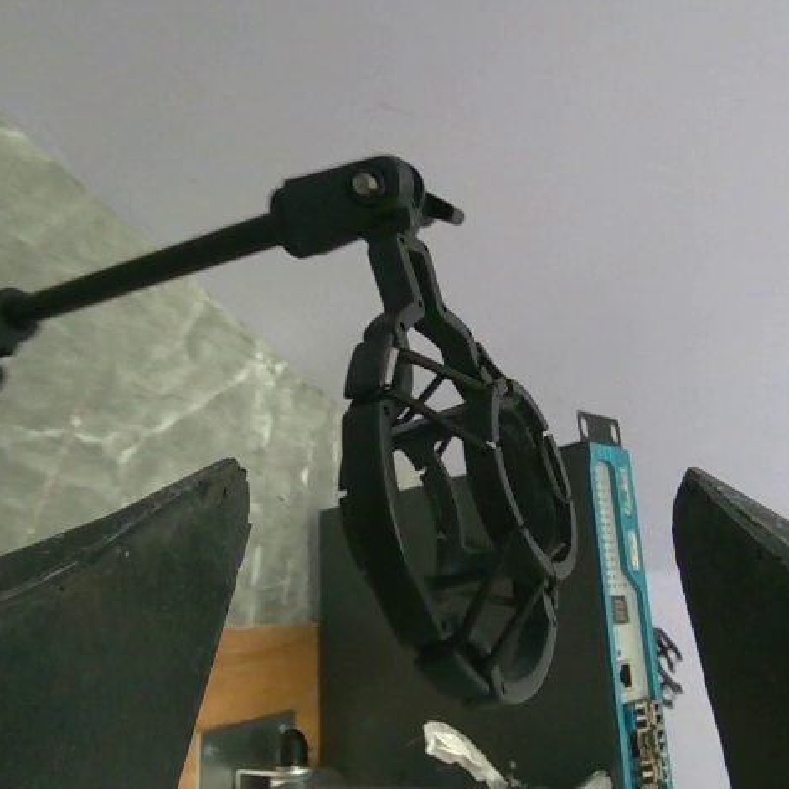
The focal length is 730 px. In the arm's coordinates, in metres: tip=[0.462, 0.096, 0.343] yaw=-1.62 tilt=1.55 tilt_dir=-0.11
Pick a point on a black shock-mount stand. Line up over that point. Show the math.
Black shock-mount stand: at (364, 201)
Where the gripper would land: (400, 488)
Error right in the picture ≈ -0.019 m
Error up in the picture ≈ 0.075 m
Picture right, in the arm's axes = (cos(yaw), sin(yaw)) = (cos(-1.62), sin(-1.62)) = (-0.049, -0.999)
Picture up, in the arm's axes = (-sin(yaw), cos(yaw)) = (0.999, -0.049)
Move = error right × picture right + error up × picture up = -0.019 × (-0.049, -0.999) + 0.075 × (0.999, -0.049) = (0.076, 0.015) m
New position = tip + move = (0.462, 0.096) + (0.076, 0.015) = (0.538, 0.111) m
Distance to move = √(0.076² + 0.015²) = 0.077 m
Lined up already (within 0.02 m)? 0.077 ≥ 0.02, so no
